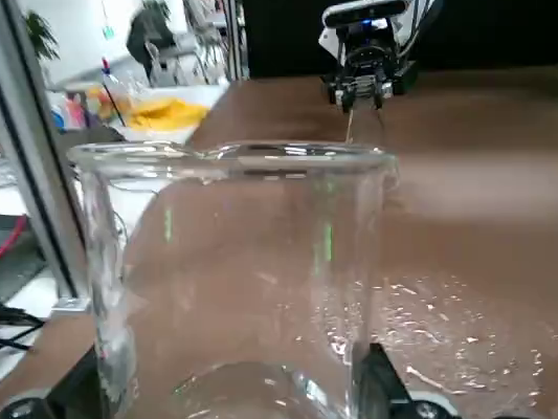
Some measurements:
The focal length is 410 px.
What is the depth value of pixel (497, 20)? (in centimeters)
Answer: 136.7 centimeters
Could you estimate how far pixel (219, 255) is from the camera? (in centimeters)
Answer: 16.9 centimeters
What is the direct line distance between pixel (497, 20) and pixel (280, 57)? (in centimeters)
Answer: 72.8 centimeters
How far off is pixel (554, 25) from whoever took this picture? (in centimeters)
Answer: 137.2 centimeters
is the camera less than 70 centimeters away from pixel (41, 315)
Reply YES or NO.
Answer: YES
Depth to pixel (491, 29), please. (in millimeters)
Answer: 1382 millimeters
